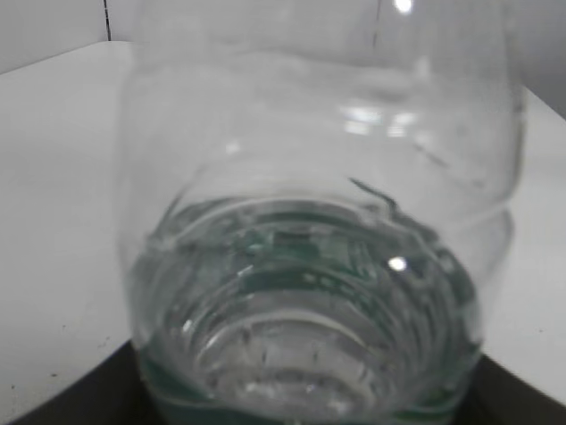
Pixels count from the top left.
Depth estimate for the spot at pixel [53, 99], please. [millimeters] 399 mm
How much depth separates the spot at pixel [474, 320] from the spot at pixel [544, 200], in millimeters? 101 mm
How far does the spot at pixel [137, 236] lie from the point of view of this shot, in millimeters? 234 mm
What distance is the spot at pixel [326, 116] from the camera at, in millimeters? 407 mm
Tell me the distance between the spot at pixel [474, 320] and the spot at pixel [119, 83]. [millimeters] 402 mm
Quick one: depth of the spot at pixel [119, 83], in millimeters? 452 mm
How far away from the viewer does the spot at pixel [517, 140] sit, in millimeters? 391 mm
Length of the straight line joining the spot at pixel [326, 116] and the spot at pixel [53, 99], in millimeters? 249 mm
